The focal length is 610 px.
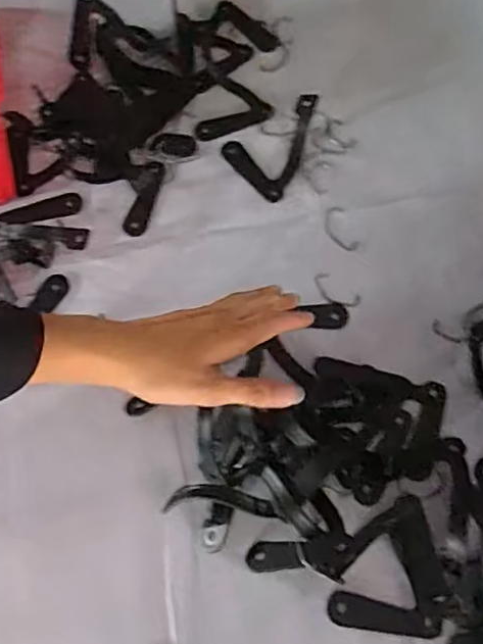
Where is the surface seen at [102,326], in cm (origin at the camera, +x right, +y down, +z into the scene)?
(-8.3, 0.2, 36.3)

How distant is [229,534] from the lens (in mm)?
410

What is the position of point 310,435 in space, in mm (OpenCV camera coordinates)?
(49, 80, 428)

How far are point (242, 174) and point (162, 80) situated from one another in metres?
0.124

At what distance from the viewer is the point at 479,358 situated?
0.466 meters

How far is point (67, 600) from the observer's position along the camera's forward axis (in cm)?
40.7

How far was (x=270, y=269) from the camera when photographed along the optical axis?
50.0 centimetres

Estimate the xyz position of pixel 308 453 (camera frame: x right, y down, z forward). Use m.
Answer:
(0.047, 0.093, 0.425)

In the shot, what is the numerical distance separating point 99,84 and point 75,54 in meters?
0.038

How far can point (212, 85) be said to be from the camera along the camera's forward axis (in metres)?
0.568

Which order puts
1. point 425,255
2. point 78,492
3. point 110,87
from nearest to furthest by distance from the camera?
point 78,492 < point 425,255 < point 110,87

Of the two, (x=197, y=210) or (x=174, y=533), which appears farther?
(x=197, y=210)

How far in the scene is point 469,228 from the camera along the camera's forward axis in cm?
50.7

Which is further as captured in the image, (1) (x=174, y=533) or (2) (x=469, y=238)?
(2) (x=469, y=238)

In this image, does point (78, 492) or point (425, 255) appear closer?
point (78, 492)

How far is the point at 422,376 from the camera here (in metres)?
0.462

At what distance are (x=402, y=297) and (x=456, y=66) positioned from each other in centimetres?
25.0

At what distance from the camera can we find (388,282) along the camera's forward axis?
0.496 m

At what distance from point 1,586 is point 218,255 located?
291 millimetres

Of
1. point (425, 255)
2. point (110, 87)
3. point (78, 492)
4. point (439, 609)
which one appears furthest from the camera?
point (110, 87)

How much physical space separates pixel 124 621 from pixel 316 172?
0.385 metres

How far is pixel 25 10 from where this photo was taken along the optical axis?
1.983 feet

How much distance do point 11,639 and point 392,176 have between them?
460 mm
